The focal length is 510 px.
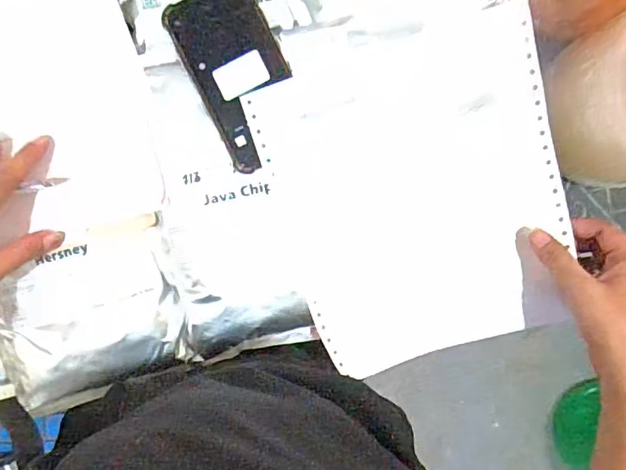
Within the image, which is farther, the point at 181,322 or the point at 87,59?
the point at 181,322

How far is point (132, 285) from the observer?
1.539 feet

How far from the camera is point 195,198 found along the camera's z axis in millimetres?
450

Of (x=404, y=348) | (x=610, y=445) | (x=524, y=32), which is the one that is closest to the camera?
(x=610, y=445)

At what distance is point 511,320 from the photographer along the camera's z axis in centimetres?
47.7

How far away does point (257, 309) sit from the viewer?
1.528 ft

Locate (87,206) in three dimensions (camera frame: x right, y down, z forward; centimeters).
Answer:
(-20.6, -2.5, 45.1)

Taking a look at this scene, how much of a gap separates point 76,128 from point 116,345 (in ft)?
0.664

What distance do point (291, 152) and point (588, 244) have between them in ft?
0.910

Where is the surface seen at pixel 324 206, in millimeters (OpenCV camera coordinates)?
(10, -25, 462)

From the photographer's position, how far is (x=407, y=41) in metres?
0.439

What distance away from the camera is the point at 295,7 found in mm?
464

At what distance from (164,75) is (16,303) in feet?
0.839

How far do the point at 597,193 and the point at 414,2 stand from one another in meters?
0.258

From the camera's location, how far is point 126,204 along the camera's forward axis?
453 millimetres

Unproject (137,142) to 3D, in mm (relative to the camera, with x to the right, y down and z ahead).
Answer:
(-156, -81, 445)

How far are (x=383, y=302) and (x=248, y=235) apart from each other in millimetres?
141

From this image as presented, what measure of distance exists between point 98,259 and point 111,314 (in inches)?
2.13

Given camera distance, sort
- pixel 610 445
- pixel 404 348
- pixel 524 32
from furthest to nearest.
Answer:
1. pixel 404 348
2. pixel 524 32
3. pixel 610 445

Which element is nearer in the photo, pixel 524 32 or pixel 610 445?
pixel 610 445

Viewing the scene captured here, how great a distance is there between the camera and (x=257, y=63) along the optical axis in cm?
44.0

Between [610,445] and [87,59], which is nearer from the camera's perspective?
[610,445]

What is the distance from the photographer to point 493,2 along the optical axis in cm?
43.0
